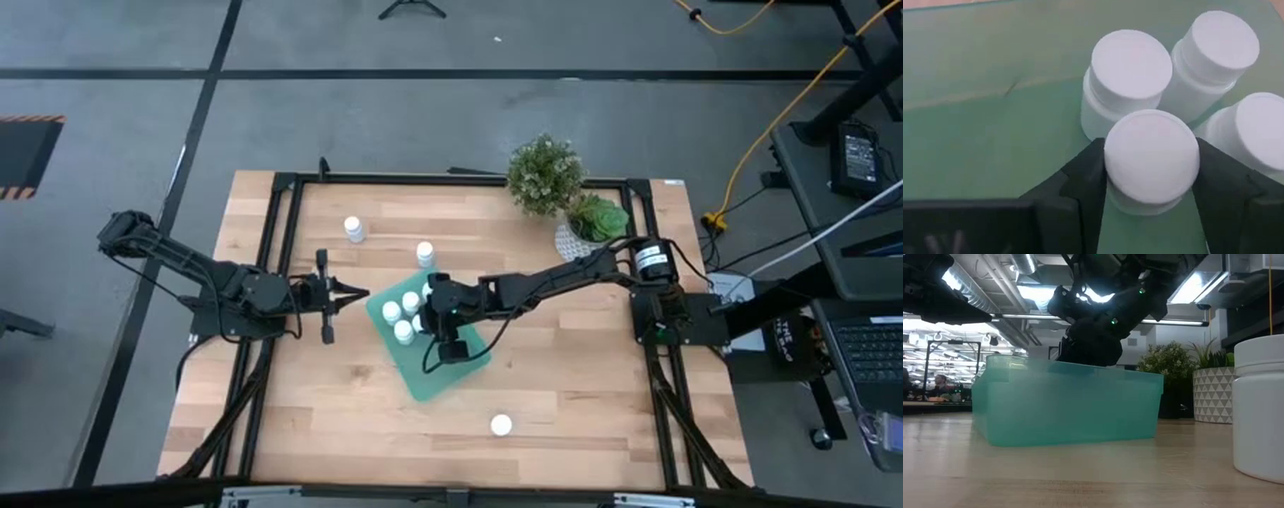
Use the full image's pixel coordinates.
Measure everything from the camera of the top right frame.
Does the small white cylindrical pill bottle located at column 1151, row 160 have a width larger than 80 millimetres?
no
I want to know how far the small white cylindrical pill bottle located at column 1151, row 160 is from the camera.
9.2 centimetres
